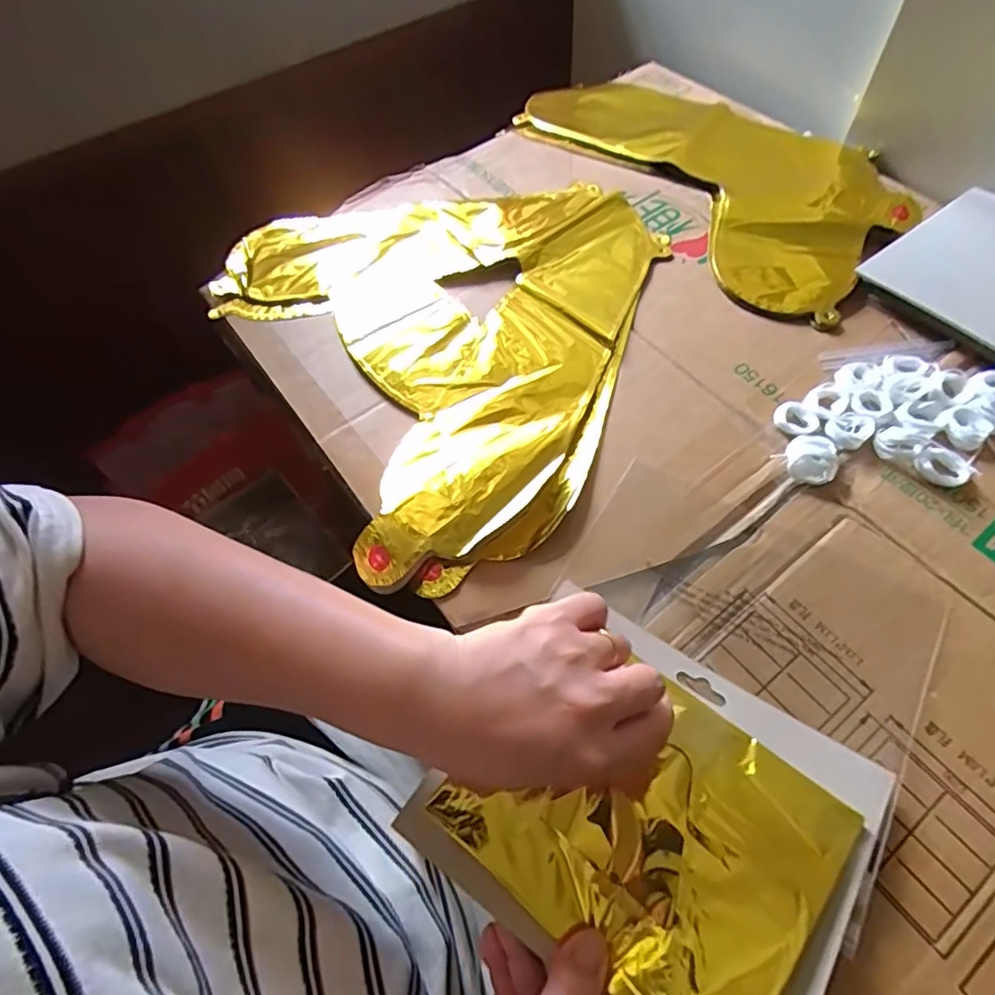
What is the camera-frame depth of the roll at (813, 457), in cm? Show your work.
Edge pixels: (785, 460), (841, 460)
Physical span across the line of sight: about 3.7 cm
Span in the image = 841 - 785 = 56 px
Focal length: about 590 px
Depth = focal length * physical span / span in the image = 590 * 3.7 / 56 = 39.0 cm
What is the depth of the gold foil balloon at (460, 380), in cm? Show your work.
Edge pixels: (206, 298), (640, 298)
Physical span across the line of sight: about 35.6 cm
Span in the image = 640 - 206 = 434 px
Depth = focal length * physical span / span in the image = 590 * 35.6 / 434 = 48.4 cm
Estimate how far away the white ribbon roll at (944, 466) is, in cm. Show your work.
Edge pixels: (919, 451), (966, 483)
Physical span across the line of sight: about 3.7 cm
Span in the image = sqrt((966 - 919)^2 + (483 - 451)^2) = 57 px
Depth = focal length * physical span / span in the image = 590 * 3.7 / 57 = 38.3 cm
